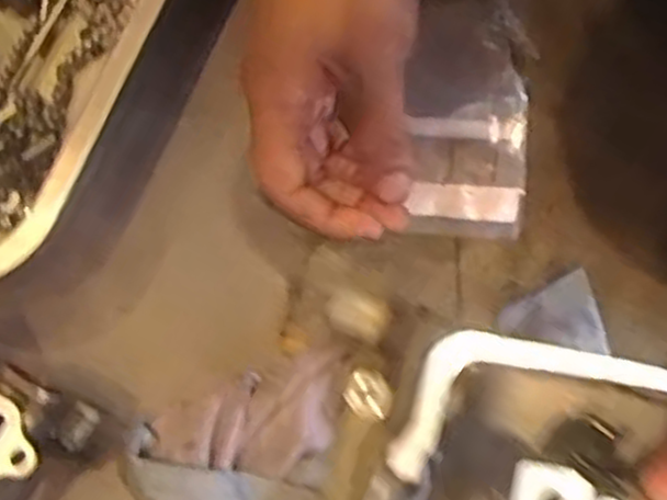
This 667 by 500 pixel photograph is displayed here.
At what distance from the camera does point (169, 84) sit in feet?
1.55

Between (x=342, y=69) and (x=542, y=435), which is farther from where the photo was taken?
(x=342, y=69)

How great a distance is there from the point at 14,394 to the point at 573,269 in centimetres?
27.4

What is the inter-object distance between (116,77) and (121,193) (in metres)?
0.08

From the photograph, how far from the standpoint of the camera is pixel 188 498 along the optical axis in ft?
1.23

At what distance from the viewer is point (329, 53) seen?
302mm

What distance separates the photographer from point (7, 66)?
474 millimetres

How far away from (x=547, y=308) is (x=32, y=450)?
0.25 meters

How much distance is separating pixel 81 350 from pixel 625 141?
0.31 meters

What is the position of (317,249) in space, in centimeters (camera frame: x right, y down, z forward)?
(-0.8, 0.0, 43.9)

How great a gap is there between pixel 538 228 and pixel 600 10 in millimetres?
126

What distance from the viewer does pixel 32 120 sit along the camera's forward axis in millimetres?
459

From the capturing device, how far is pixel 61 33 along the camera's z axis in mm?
476

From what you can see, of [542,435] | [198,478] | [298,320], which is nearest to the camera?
[542,435]

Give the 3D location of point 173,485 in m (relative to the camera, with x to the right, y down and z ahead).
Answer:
(-0.073, 0.108, 0.379)

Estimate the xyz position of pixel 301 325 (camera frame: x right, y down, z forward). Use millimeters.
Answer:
(-17, 39, 424)

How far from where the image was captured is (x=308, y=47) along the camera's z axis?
0.30m

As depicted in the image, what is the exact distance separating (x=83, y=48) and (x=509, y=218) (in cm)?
25.6

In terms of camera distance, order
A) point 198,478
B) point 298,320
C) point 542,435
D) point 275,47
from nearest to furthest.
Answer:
point 542,435, point 275,47, point 198,478, point 298,320

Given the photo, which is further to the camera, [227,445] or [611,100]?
[611,100]

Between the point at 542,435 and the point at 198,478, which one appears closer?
the point at 542,435

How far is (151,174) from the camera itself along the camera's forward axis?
45.3 centimetres

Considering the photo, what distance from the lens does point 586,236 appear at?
43.3 cm
